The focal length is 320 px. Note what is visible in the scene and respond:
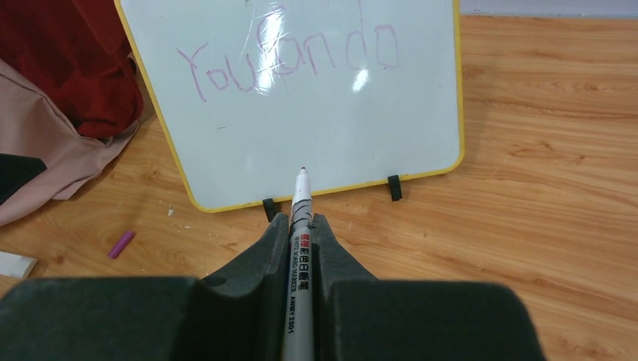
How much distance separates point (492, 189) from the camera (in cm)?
39.8

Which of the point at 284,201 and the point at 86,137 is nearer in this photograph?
the point at 284,201

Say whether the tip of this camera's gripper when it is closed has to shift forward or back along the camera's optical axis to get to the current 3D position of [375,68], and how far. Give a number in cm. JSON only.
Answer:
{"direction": "forward", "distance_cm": 20.0}

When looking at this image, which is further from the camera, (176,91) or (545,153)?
(545,153)

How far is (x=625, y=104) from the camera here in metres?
0.424

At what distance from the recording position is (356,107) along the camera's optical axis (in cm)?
36.6

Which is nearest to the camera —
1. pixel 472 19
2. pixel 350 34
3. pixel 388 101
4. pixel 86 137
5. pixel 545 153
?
pixel 350 34

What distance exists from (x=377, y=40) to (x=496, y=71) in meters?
0.262

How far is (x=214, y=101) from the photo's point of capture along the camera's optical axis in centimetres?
37.1

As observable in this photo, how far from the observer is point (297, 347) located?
7.9 centimetres

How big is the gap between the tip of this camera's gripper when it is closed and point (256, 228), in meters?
0.295

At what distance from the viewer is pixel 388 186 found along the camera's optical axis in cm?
42.6

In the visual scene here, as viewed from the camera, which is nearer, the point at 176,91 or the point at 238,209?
the point at 176,91

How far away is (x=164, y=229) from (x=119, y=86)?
10.06 inches

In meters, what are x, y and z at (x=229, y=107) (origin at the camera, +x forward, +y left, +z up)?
(0.372, 0.100, 0.083)

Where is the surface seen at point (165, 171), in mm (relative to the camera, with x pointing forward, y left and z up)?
(510, 240, 11)

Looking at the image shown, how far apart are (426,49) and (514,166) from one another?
0.640 ft

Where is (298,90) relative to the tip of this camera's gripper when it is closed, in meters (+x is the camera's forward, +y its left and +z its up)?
(0.213, 0.014, 0.119)

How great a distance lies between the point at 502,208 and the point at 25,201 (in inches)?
26.97

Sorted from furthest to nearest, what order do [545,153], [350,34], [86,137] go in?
[86,137] → [545,153] → [350,34]

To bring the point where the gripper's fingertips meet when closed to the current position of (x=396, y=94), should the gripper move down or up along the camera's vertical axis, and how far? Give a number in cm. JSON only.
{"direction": "up", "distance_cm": 11.4}

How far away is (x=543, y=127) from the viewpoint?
1.407 ft

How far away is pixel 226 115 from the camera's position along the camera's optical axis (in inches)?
14.81

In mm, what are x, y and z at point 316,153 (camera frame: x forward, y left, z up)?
(390, 0, 30)

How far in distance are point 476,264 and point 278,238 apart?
324 millimetres

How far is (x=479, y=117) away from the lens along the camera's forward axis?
1.490 ft

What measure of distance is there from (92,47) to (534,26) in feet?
2.302
